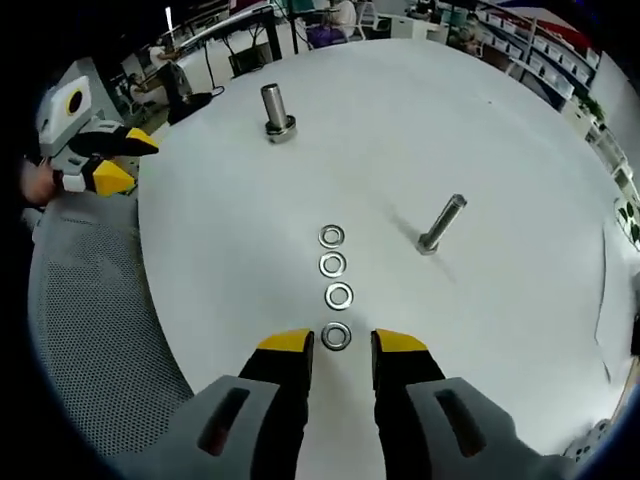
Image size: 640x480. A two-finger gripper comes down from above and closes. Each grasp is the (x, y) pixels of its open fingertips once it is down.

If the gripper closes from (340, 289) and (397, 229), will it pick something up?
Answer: No

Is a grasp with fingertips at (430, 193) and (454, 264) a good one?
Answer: Yes

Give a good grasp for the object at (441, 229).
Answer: [[401, 210], [476, 245]]

